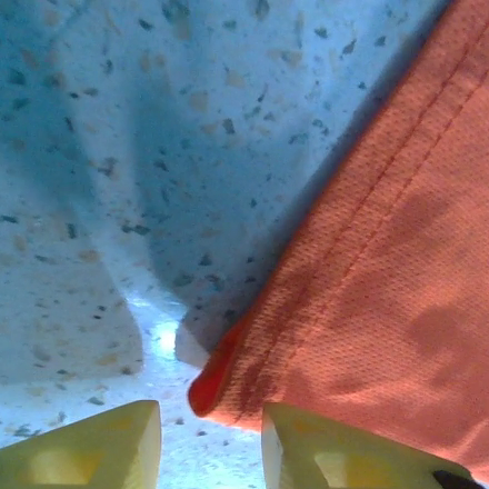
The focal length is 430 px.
* **the cloth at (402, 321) forward separation from the gripper tips along the approach axis (cm):** 2.3
* **jaw alignment to the cloth (cm):** 4.8 to the right, 1.2 up
